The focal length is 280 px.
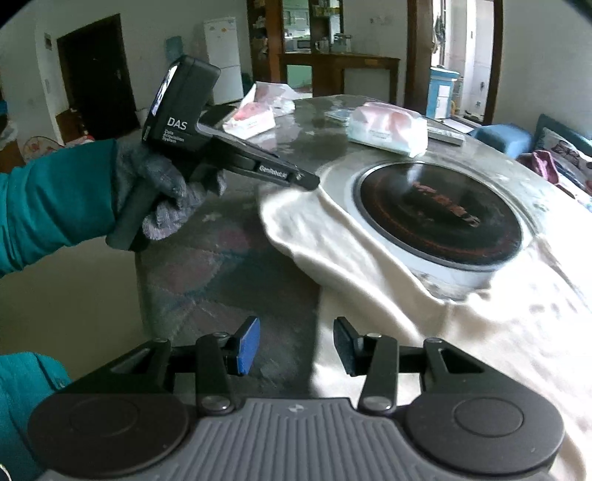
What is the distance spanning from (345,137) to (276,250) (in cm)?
32.4

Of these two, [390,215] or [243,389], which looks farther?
[390,215]

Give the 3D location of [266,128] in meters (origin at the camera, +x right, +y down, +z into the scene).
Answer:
(-0.058, -0.253, 0.500)

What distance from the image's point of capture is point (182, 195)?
21.1 centimetres

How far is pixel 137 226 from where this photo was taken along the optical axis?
231mm

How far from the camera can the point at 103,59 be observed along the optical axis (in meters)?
2.416

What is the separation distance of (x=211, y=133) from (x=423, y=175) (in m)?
0.305

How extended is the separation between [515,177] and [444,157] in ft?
0.491

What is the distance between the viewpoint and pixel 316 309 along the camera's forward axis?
205mm

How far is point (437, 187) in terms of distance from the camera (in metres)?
0.338

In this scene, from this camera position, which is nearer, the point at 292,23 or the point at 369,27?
the point at 369,27

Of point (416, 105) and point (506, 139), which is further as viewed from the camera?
point (416, 105)

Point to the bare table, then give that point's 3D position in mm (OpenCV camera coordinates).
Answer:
(222,281), at (-64, 21, 231)

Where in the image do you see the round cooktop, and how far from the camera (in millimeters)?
[437, 211], 299 millimeters

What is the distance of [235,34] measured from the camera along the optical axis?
9.773 ft

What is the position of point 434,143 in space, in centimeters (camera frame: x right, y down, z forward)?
(27.2, -22.4, 46.0)

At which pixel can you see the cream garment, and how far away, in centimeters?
[370,259], 23.1 centimeters

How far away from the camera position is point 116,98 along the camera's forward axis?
9.741 feet

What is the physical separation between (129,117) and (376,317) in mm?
4629

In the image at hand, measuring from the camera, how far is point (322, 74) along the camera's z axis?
8.313 feet
